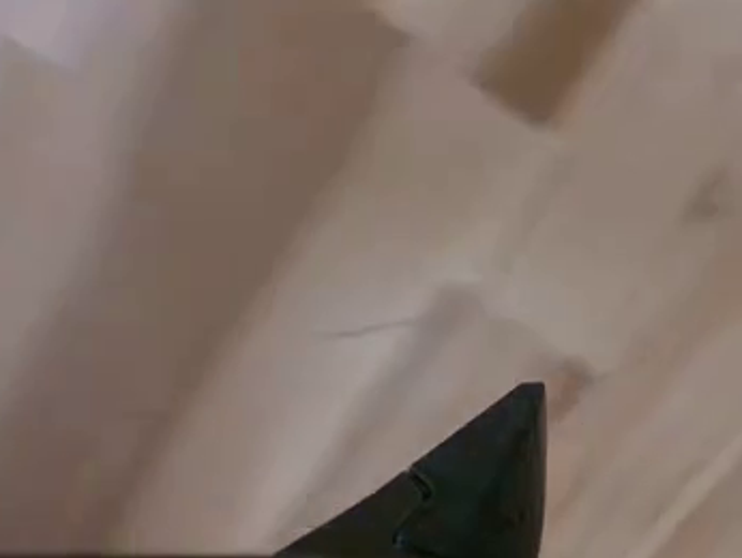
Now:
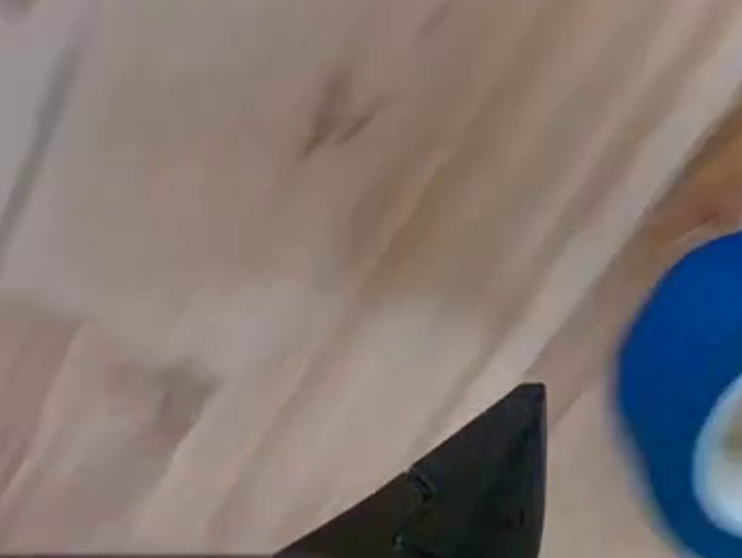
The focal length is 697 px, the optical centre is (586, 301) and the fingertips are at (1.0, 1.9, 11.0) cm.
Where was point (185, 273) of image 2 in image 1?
[599, 296]
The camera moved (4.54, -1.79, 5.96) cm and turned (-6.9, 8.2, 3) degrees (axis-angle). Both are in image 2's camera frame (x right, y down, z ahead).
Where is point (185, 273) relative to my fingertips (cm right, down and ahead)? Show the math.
Same point in image 1: (599, 296)
Lens distortion: small
With the camera's turn undone = (599, 296) rotated by (6.9, -8.2, -3) degrees = (496, 213)
Shift in x = 496 − 185 = 311 px
Pixels from centre = 496 − 586 = -90 px
Depth = (focal length × move right − pixels from centre × move ahead) ÷ shift = (697 × 4.54 − (-90) × 5.96) ÷ 311 = (3164.38 − (-536.4)) ÷ 311 = 3700.78 ÷ 311 = 11.9 cm
Right of the camera = (x − centre x) × depth ÷ focal length = (185 − 586) × 11.9 ÷ 697 = -6.8 cm
Down from the camera = (y − centre y) × depth ÷ focal length = (273 − 301) × 11.9 ÷ 697 = -0.5 cm
From the fingertips = (right, down, depth) − fingertips = (-6.8, -0.5, 11.9) − (1.0, 1.9, 11.0) = (-7.8, -2.4, 0.9) cm
Is that point where the fingertips would close? no
